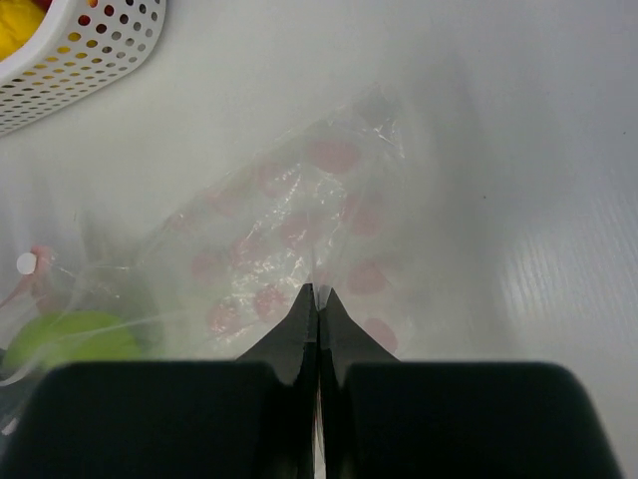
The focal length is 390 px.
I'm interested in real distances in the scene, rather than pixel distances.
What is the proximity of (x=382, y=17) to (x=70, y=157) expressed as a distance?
0.925ft

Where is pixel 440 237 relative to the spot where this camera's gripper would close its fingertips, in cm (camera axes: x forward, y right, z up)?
(6.9, 6.7, 2.3)

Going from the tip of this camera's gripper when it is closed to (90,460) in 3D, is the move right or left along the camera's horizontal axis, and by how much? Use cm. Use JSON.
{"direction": "left", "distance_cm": 1.6}

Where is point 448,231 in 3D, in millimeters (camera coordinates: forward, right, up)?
(217, 69, 7)

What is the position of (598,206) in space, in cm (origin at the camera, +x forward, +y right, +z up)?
(18.8, 13.4, 1.8)

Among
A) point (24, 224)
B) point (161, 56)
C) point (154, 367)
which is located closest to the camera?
point (154, 367)

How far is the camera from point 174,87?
284mm

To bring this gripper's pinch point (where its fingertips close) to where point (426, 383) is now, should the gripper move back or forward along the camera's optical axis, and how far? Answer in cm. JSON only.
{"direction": "back", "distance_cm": 11.6}

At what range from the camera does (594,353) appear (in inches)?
7.61

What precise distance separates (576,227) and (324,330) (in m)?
0.160

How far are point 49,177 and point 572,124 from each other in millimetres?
401

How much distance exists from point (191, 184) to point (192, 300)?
0.086 m

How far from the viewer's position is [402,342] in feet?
0.759

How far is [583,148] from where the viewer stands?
0.620 ft

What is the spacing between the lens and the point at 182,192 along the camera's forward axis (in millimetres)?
288

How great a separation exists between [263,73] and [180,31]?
79 mm

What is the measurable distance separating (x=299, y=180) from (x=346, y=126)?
0.044 metres

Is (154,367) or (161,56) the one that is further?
(161,56)

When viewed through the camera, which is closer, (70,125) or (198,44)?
(198,44)

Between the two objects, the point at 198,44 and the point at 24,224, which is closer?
the point at 198,44

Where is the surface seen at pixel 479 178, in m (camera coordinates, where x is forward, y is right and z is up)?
(0.208, 0.084, 0.035)

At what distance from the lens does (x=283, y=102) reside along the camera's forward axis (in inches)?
9.87

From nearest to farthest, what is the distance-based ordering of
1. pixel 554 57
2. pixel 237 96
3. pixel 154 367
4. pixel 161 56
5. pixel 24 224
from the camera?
pixel 154 367 → pixel 554 57 → pixel 237 96 → pixel 161 56 → pixel 24 224

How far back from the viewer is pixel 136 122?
0.990 ft

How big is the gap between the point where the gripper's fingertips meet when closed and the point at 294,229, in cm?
10.8

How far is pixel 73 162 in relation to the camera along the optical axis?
33.3 cm

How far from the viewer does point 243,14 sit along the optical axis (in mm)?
258
